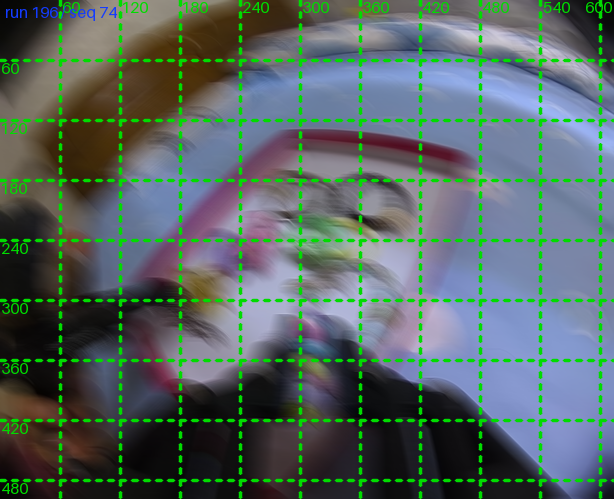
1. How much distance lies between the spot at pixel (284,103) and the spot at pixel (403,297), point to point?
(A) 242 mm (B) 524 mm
B
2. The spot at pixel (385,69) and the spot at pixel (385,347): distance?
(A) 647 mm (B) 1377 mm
A
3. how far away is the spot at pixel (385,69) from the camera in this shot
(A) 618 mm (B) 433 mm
B
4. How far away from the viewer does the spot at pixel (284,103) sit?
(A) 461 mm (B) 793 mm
A
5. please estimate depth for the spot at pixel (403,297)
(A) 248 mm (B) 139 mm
B
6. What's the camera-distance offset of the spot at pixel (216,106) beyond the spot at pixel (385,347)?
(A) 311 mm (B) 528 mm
B
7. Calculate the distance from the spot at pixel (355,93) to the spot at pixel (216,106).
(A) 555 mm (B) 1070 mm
A
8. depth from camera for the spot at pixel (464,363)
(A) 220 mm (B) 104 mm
B
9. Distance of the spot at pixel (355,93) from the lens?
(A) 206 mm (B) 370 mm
B
